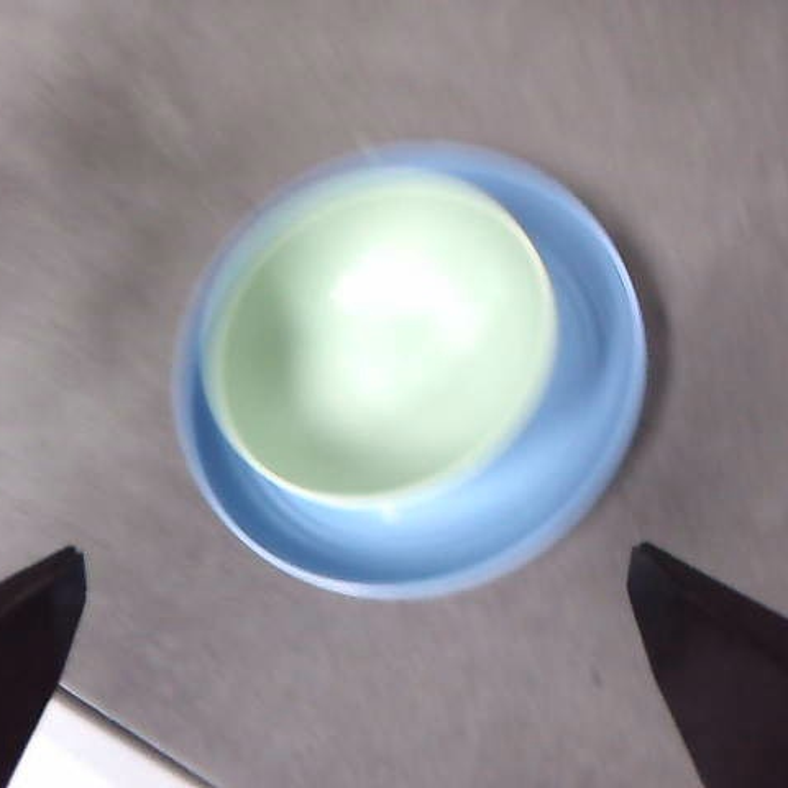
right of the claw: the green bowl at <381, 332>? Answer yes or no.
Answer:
Yes.
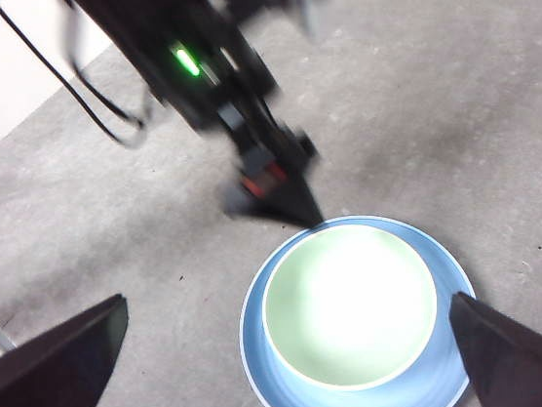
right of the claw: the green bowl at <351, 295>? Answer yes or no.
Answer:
Yes.
